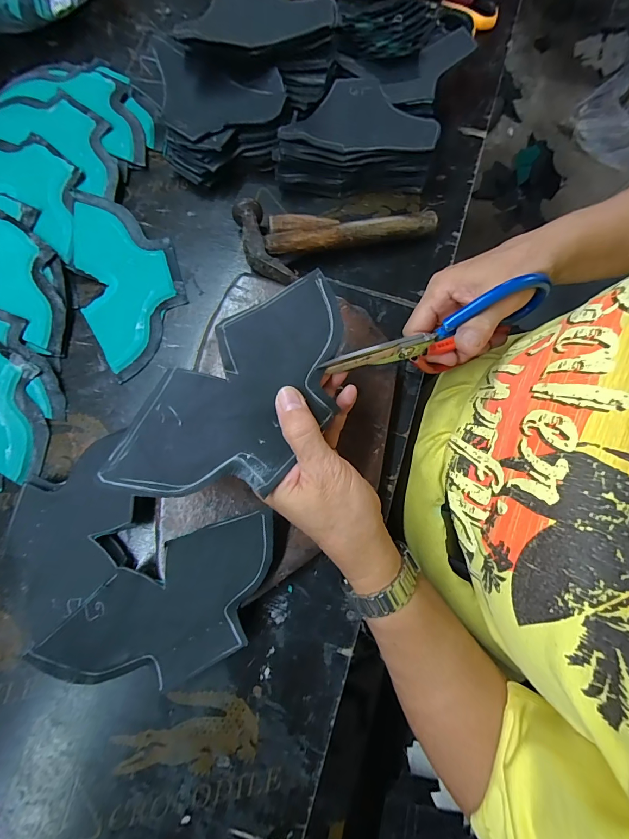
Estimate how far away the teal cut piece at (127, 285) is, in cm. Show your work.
Opposite edges: (89, 194), (124, 382)
True size: about 18.5 cm
Size in the image = sqrt((124 - 89)^2 + (382 - 194)^2) = 191 px
Focal length: about 360 px
Depth = focal length * true size / size in the image = 360 * 18.5 / 191 = 34.9 cm
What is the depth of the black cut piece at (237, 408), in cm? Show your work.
Opposite edges: (320, 274), (136, 495)
True size: about 18.1 cm
Size in the image = sqrt((320 - 136)^2 + (495 - 274)^2) = 288 px
Depth = focal length * true size / size in the image = 360 * 18.1 / 288 = 22.6 cm
